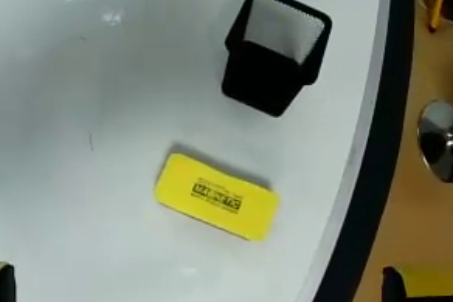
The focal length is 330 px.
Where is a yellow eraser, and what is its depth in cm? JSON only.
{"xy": [238, 206], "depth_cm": 28.8}
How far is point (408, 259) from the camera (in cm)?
101.9
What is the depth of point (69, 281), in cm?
28.7
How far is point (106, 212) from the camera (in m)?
0.31
